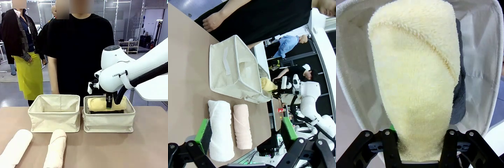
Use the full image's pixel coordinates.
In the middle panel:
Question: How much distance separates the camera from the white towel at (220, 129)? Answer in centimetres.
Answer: 38.8

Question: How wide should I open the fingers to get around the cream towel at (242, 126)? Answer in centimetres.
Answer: 7.4

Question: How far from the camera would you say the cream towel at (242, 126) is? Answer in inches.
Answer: 21.8

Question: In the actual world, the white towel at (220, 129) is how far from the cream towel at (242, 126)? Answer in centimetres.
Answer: 18.2

